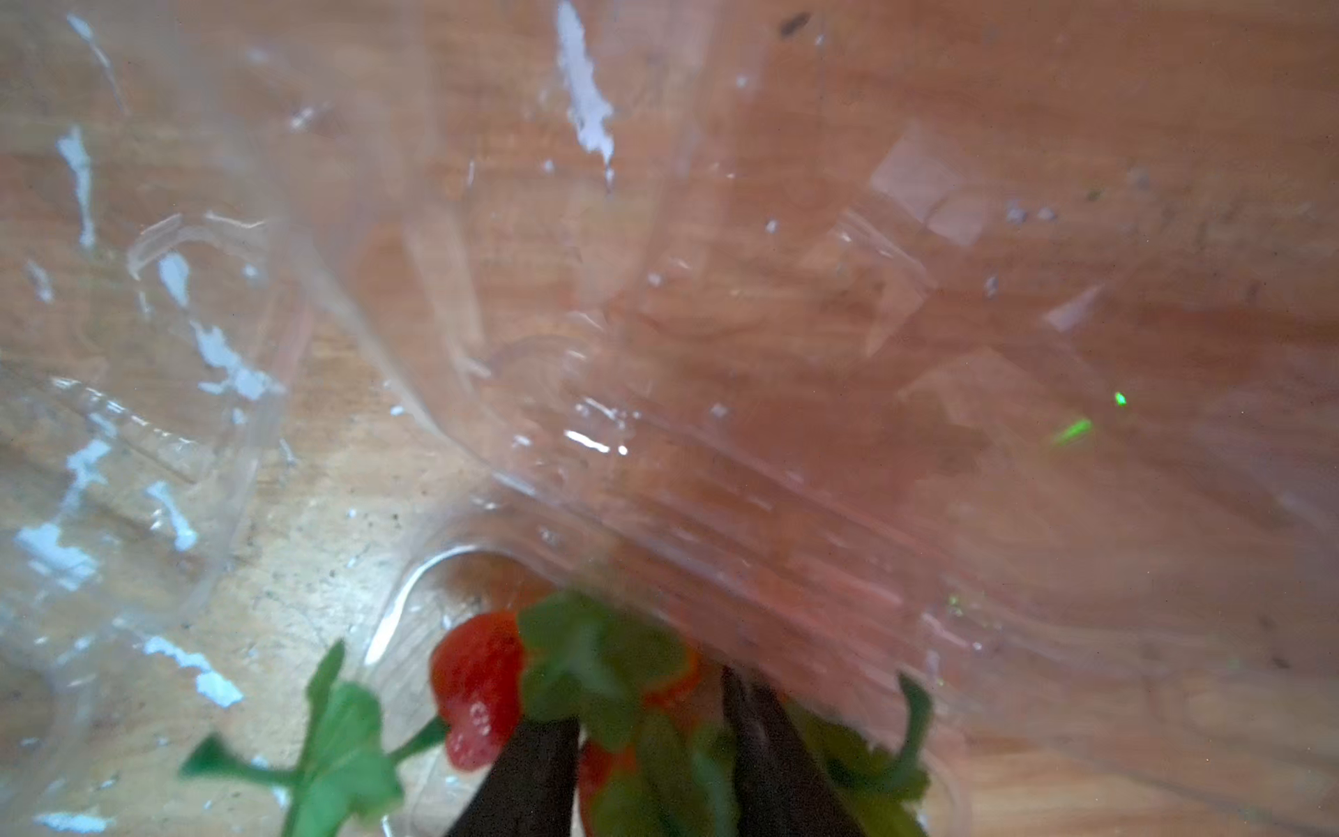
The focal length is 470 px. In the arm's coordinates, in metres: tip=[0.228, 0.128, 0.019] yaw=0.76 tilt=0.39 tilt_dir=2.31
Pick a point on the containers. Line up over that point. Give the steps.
Containers: at (724, 434)
Spot straight below the gripper: (659, 652)
Gap right in the picture ≈ 0.013 m
Gap up in the picture ≈ 0.046 m
Picture right, in the arm's axes = (cos(yaw), sin(yaw)) = (cos(0.76), sin(0.76)) = (0.725, 0.689)
Picture up, in the arm's axes = (-sin(yaw), cos(yaw)) = (-0.689, 0.725)
Move = gap right · picture right + gap up · picture up = 0.013 · (0.725, 0.689) + 0.046 · (-0.689, 0.725) = (-0.022, 0.042) m
New position = tip + move = (0.228, 0.128) + (-0.022, 0.042) = (0.206, 0.170) m
Distance to move = √((-0.022)² + 0.042²) = 0.047 m
Lined up to begin with (within 0.02 m)? 0.047 ≥ 0.02, so no
